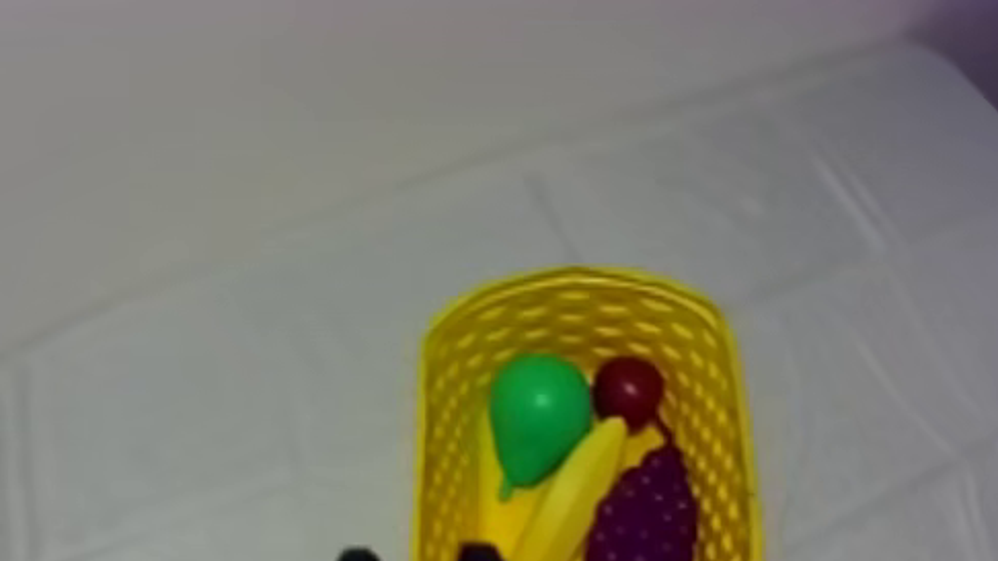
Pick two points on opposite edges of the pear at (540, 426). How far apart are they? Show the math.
True span ≈ 7.7 cm
Edge pixels: (540, 354), (540, 481)
Span in the image = 481 - 354 = 127 px
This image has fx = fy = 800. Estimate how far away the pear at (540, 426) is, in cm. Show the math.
Distance from the camera = focal length * true span / span in the image = 800 * 7.7 / 127 = 48.5 cm
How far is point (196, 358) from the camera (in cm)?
57.6
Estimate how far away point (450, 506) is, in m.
0.441
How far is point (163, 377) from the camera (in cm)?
57.2
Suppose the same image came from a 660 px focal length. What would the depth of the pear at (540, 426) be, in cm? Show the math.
Distance from the camera = focal length * true span / span in the image = 660 * 7.7 / 127 = 40.0 cm
